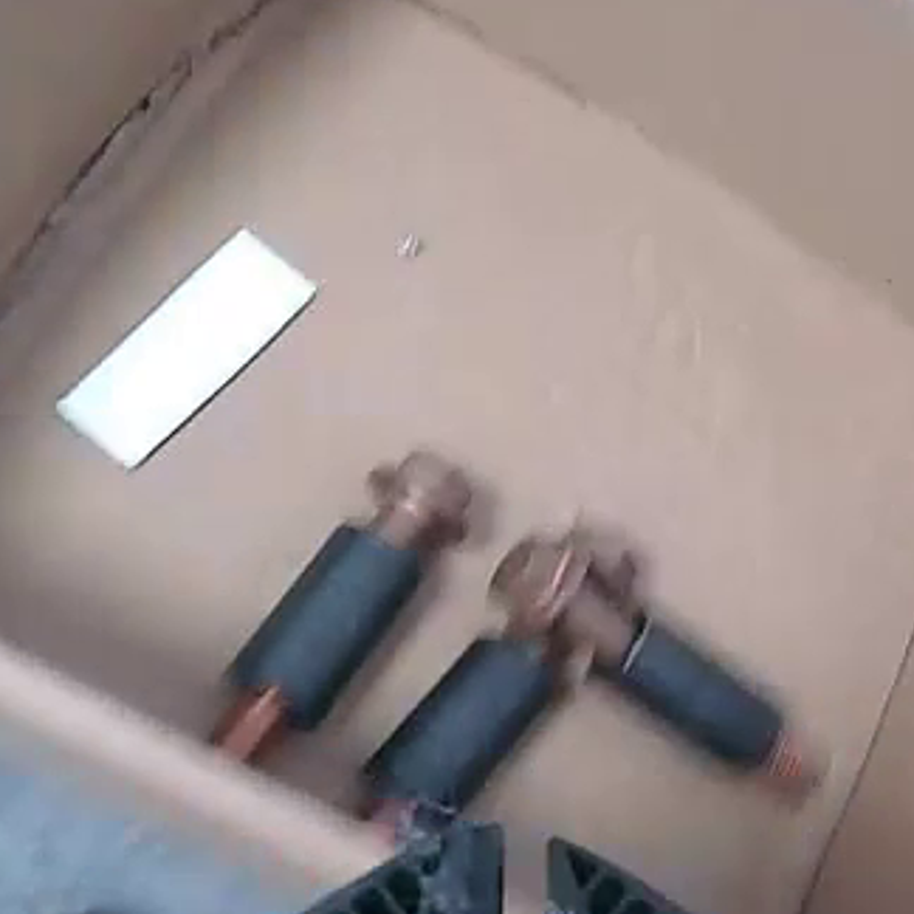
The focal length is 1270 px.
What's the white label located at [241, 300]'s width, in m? 0.018 m.
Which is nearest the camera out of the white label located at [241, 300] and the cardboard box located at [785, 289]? The white label.
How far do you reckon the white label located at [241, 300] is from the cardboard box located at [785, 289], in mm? 117 mm.
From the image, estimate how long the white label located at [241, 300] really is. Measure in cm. 5.0 cm.
